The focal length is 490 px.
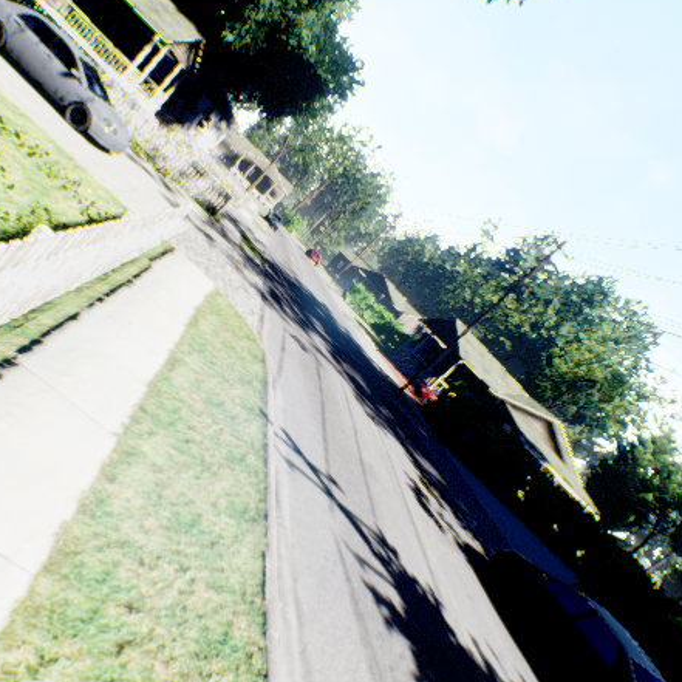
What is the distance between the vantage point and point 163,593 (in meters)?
3.54

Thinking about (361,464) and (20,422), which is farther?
(361,464)

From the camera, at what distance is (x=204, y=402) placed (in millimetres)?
6609

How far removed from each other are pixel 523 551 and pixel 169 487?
1981 cm

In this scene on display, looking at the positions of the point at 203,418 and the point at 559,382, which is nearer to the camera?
the point at 203,418

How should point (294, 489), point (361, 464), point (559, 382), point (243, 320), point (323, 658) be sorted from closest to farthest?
point (323, 658) < point (294, 489) < point (361, 464) < point (243, 320) < point (559, 382)

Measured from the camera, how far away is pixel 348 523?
7.81 metres

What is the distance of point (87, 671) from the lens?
266cm

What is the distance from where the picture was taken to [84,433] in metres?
4.15

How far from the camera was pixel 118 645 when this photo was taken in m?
2.94

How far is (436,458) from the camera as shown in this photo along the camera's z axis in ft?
67.8

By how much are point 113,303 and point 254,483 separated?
3.16m

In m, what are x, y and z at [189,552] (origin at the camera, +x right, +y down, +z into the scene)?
(-1.31, 1.82, 4.10)

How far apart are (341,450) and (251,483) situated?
15.6ft

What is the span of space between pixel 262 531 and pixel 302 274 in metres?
35.2

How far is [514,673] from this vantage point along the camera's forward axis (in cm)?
869

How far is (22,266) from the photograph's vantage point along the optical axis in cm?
354

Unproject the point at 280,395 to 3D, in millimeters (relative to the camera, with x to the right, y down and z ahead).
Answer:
(-1284, 1132, 10143)

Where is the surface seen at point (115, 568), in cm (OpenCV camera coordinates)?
(-161, 161, 335)

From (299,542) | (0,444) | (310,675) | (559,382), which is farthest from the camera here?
(559,382)

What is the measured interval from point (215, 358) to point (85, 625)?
5.66 m

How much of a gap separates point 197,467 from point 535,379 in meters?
71.7

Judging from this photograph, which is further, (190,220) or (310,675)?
(190,220)
